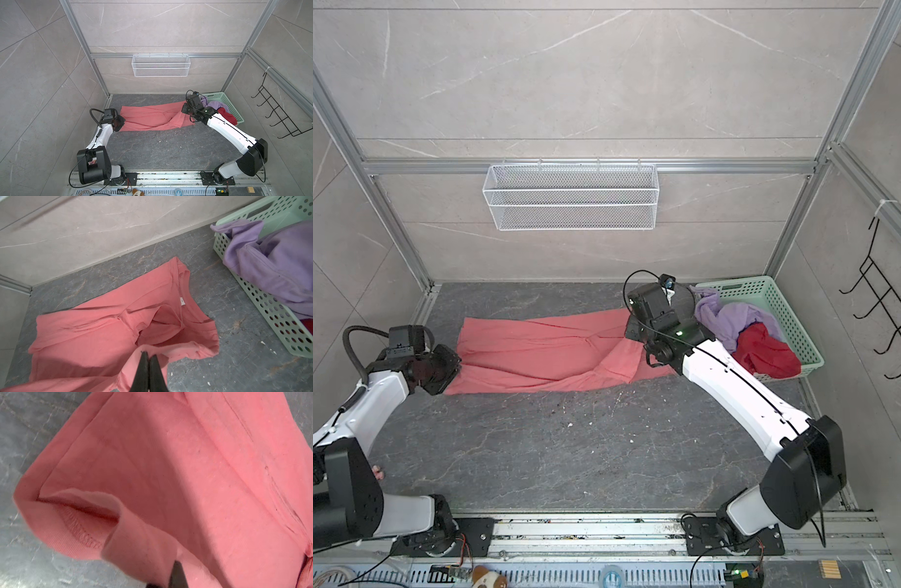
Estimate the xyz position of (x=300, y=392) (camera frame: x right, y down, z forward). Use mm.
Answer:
(206, -130, 276)

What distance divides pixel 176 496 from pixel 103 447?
85 mm

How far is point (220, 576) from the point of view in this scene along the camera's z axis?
271 mm

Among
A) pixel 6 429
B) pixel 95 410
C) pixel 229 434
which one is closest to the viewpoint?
pixel 6 429

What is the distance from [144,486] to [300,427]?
0.26 meters

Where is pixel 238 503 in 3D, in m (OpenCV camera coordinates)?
(0.100, 0.014, 0.257)

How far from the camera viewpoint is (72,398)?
15.6cm

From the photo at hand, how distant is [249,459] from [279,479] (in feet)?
0.25

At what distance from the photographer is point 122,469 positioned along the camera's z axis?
184 millimetres

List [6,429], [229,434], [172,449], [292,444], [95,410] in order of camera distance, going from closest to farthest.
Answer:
[6,429], [95,410], [172,449], [229,434], [292,444]

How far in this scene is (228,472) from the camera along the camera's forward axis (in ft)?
0.78

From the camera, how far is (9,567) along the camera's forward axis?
0.548 feet

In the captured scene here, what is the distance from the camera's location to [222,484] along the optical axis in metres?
0.24

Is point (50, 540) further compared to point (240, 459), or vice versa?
point (240, 459)

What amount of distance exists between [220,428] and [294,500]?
183mm

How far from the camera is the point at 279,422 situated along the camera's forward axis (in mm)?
254

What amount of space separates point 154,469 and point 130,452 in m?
0.03

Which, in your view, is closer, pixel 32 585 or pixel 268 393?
pixel 32 585

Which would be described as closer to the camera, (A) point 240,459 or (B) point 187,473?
(B) point 187,473

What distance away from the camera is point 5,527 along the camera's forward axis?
0.523ft

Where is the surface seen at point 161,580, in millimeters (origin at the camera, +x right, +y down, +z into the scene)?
(2, 31, 85)

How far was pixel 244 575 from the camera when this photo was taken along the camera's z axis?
0.29 m

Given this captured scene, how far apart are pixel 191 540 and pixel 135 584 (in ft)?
0.23
